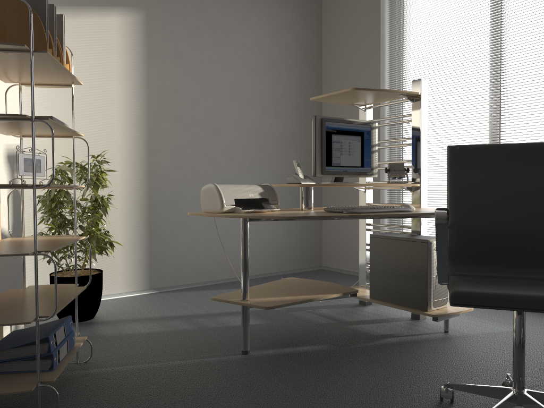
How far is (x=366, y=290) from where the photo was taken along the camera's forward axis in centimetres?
335

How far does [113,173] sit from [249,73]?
5.34 ft

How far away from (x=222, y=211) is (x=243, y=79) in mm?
2304

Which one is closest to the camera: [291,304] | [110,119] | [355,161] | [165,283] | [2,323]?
[2,323]

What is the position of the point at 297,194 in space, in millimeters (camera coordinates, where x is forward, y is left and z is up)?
(4859, -260, 101)

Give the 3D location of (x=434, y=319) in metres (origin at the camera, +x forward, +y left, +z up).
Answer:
(2.74, -0.95, -0.67)

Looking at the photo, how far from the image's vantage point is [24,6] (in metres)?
1.88

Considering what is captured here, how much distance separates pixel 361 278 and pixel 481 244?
1626 mm

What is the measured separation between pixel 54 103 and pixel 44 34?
5.65 ft

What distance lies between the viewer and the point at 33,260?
3.41 m

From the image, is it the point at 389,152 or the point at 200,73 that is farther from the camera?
the point at 389,152

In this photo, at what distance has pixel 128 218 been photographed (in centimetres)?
382

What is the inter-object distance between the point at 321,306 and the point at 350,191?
5.32ft

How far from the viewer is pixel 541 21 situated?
10.8ft

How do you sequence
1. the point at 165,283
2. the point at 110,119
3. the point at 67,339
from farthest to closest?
1. the point at 165,283
2. the point at 110,119
3. the point at 67,339

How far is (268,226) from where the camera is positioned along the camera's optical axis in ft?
15.2

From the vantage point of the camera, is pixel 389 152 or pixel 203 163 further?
pixel 389 152

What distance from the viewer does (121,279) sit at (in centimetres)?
380

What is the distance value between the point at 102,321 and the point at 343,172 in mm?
1847

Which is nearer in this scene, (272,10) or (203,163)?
(203,163)

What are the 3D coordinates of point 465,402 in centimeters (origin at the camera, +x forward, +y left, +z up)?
(189, -77, -80)

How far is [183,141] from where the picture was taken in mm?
4087

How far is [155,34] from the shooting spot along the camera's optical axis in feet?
12.9
